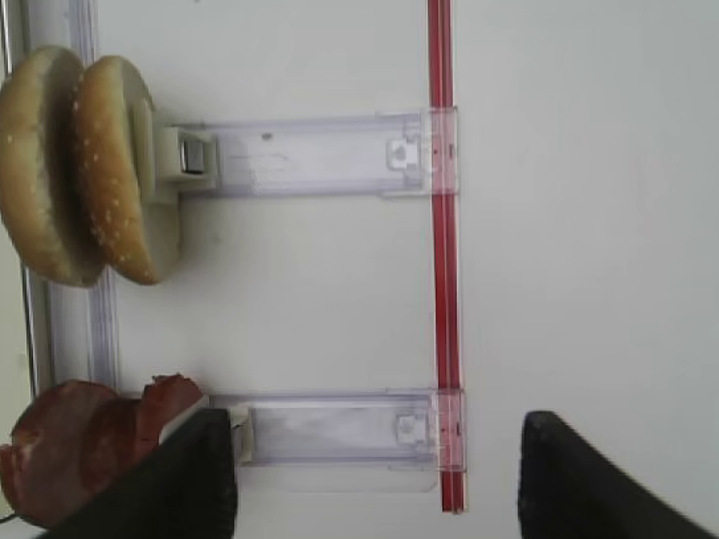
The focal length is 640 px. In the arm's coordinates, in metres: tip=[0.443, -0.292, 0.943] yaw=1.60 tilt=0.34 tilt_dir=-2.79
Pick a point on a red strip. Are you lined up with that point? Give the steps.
Red strip: pixel (444, 258)
Where the gripper would land: (417, 329)
Offset right in the image ≈ 0.012 m
Offset up in the image ≈ 0.034 m
Image right, in the arm's axes = (cos(yaw), sin(yaw)) = (cos(1.60), sin(1.60)) = (-0.029, 1.000)
Image up, in the arm's axes = (-sin(yaw), cos(yaw)) = (-1.000, -0.029)
Move = offset right × image right + offset up × image up = 0.012 × (-0.029, 1.000) + 0.034 × (-1.000, -0.029) = (-0.034, 0.011) m
New position = tip + move = (0.443, -0.292) + (-0.034, 0.011) = (0.409, -0.281) m
Length of the move = √((-0.034)² + 0.011²) = 0.036 m
Lined up (within 0.02 m)? 0.036 ≥ 0.02, so no
